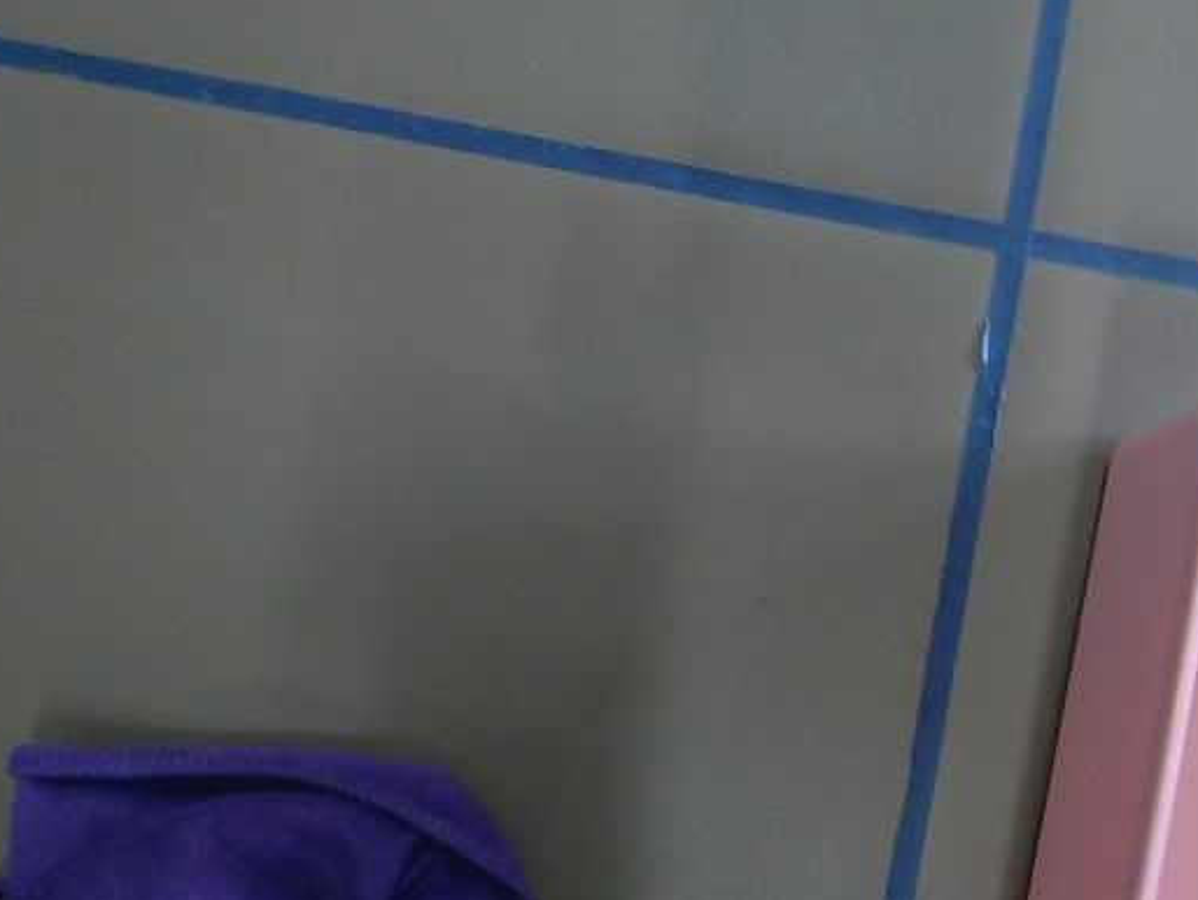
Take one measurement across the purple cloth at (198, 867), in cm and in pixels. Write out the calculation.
Physical size: about 16.5 cm
Edge pixels: (8, 867), (520, 867)
Size in pixels = 520 - 8 = 512 px
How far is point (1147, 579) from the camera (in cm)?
30.7
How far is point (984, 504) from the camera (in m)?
0.369
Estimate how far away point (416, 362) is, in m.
0.372
